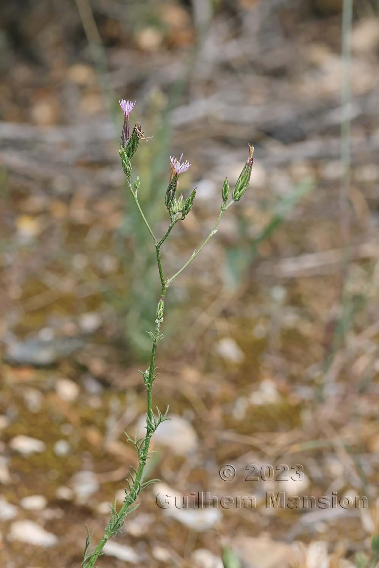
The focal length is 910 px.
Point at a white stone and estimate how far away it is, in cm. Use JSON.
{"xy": [185, 514], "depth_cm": 42.0}
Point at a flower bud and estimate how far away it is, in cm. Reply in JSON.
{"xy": [243, 177], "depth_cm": 31.3}
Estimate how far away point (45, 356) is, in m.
0.491
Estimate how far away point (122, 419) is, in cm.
46.8
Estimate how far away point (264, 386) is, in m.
0.507
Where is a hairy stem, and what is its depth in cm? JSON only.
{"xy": [202, 245], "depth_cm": 30.6}
